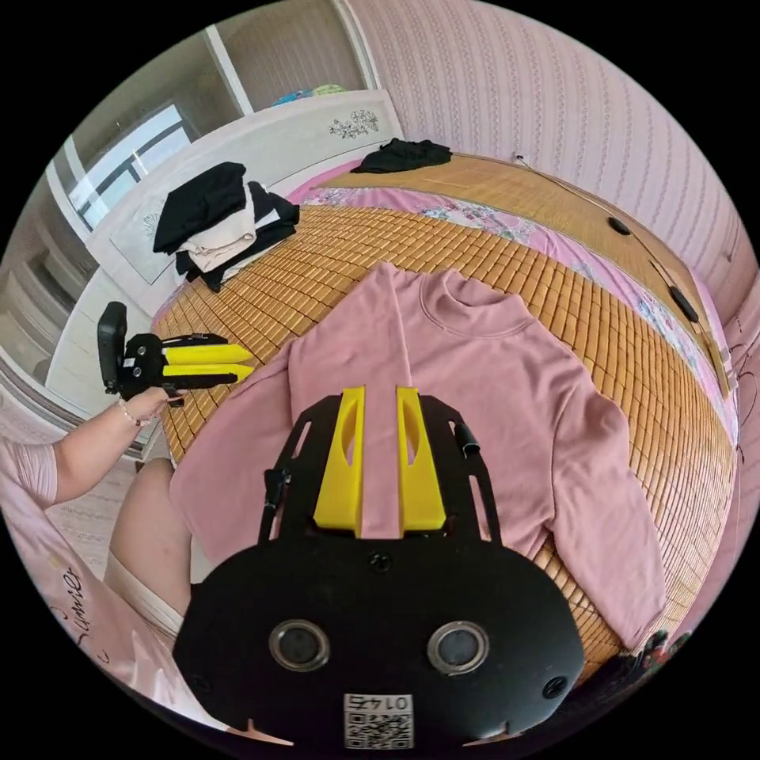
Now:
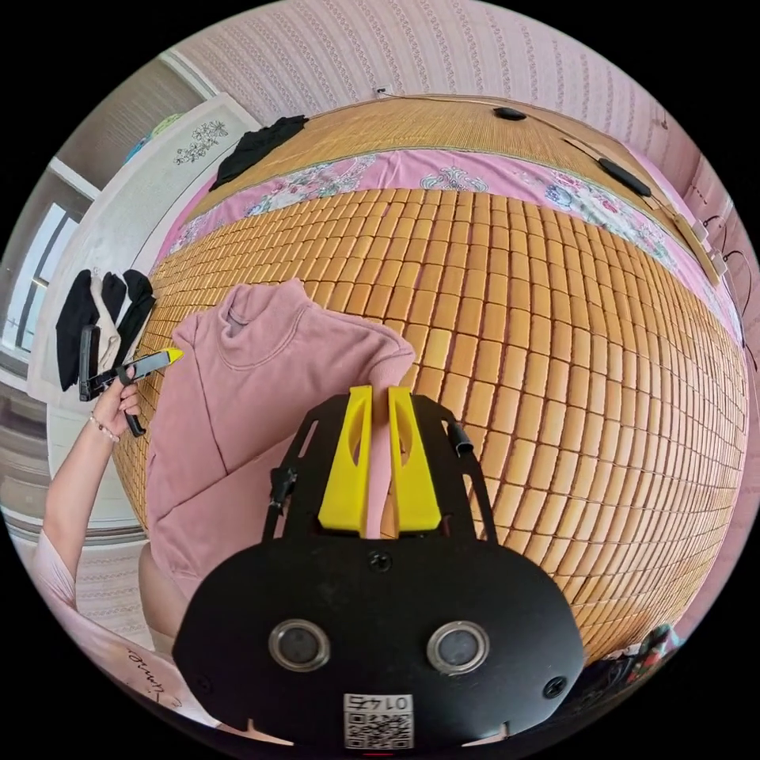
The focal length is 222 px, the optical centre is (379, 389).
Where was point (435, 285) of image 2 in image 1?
[584, 335]
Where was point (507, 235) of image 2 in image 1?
[616, 323]
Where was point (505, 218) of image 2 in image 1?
[615, 313]
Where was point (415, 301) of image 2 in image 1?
[575, 338]
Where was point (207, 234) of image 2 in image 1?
[366, 207]
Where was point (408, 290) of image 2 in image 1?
[571, 330]
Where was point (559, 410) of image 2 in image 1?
[632, 422]
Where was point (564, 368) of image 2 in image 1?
[636, 402]
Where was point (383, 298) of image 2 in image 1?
[559, 328]
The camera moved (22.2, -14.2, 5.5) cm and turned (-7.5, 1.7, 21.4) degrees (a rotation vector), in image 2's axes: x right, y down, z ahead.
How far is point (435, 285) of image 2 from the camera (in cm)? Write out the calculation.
Same point in image 1: (584, 335)
Lens distortion: too large to triangulate
Depth by eye ≈ 20.9 cm
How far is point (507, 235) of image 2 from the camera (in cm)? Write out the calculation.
Same point in image 1: (616, 323)
Lens distortion: too large to triangulate
Depth by eye ≈ 19.8 cm
